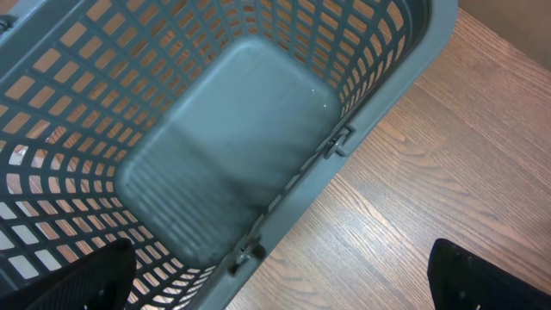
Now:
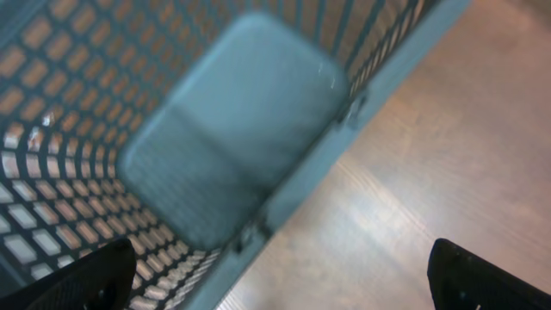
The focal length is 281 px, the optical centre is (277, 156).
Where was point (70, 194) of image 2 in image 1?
[70, 209]
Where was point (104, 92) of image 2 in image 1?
[105, 112]
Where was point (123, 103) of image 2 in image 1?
[123, 122]
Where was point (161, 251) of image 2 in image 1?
[156, 269]
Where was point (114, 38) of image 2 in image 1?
[117, 62]
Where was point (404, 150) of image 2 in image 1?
[392, 169]
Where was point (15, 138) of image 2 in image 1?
[19, 156]
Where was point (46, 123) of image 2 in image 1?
[48, 142]
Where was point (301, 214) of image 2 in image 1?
[293, 231]
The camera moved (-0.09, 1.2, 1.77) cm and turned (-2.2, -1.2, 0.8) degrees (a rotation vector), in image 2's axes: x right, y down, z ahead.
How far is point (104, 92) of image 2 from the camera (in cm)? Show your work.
Same point in image 1: (105, 112)
Lens distortion: small
Corrected for the turn = (105, 112) rotated by (2.2, 1.2, -0.8) degrees = (111, 104)
Parallax in y = 104 - 92 = 12 px
Pixels from centre = 104 - 156 = -52 px
Depth = (focal length × move down - pixels from centre × move ahead) / parallax = (281 × 1.2 - (-52) × 1.77) / 12 = (337.2 - (-92.04)) / 12 = 429.24 / 12 = 35.8 cm
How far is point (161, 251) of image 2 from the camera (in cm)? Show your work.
Same point in image 1: (156, 269)
Lens distortion: small
Corrected for the turn = (156, 269) rotated by (2.2, 1.2, -0.8) degrees = (166, 257)
Parallax in y = 257 - 251 = 6 px, too small to triangulate
Estimated depth ≈ 36.2 cm
